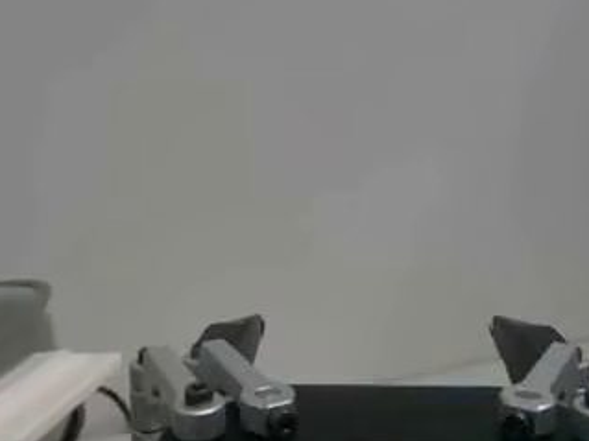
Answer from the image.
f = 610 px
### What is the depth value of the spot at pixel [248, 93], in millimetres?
About 608 mm

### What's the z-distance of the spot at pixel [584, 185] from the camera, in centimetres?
About 58.2 cm

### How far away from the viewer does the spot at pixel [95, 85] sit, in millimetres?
About 625 mm

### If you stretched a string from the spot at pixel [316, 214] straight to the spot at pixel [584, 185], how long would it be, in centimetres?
About 27.2 cm

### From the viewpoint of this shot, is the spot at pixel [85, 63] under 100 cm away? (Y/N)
Y

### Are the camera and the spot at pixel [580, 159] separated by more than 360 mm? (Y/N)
Y

